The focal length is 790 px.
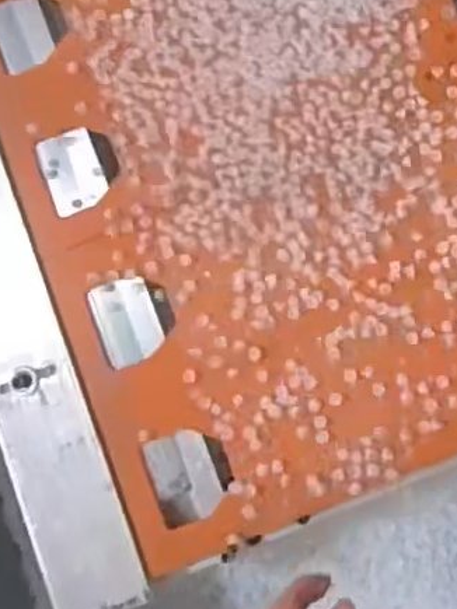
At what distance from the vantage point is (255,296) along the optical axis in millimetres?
572

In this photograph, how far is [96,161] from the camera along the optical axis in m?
0.602

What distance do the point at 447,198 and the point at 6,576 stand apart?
49.1 cm

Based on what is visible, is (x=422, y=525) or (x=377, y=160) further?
(x=422, y=525)

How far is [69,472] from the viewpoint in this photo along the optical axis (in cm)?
60.1

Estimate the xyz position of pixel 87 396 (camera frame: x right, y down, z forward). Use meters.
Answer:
(-0.098, 0.062, 0.602)

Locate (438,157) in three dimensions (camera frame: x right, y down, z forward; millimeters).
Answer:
(147, -103, 538)

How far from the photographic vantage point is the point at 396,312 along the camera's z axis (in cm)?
54.8

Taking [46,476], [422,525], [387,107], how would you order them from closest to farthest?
[387,107] < [46,476] < [422,525]

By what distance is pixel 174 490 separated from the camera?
24.11 inches

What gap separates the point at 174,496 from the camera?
2.014 ft

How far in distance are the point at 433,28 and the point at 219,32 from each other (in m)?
0.158

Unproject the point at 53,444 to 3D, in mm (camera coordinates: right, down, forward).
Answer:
(-119, 94, 602)

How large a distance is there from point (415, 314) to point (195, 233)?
16.7cm

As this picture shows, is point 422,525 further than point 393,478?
Yes

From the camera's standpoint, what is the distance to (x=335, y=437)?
0.562 metres

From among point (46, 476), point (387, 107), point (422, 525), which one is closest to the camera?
point (387, 107)

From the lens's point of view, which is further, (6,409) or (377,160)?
(6,409)

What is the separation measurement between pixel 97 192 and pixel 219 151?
9.9 centimetres

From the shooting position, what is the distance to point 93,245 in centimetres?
59.5

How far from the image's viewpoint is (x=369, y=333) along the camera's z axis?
0.552 m

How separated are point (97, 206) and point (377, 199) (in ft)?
0.682

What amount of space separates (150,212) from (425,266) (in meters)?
0.201
